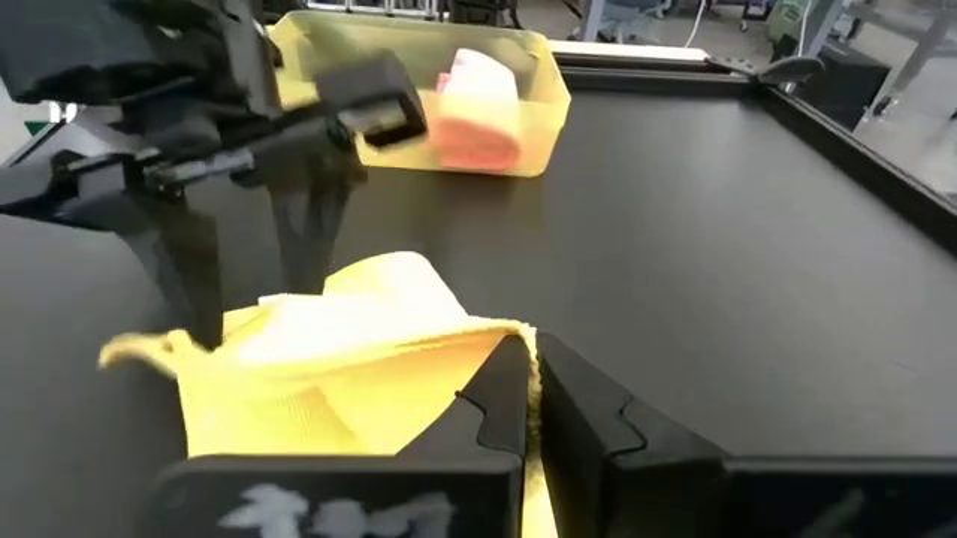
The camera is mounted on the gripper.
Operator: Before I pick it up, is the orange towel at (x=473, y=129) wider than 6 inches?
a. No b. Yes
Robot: a
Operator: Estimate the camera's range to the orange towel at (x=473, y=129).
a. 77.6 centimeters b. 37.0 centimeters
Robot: b
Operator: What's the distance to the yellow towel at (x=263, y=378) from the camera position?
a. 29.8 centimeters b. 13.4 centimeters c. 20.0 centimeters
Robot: c
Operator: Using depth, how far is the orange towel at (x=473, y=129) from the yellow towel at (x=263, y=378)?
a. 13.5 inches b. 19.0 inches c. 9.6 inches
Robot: c
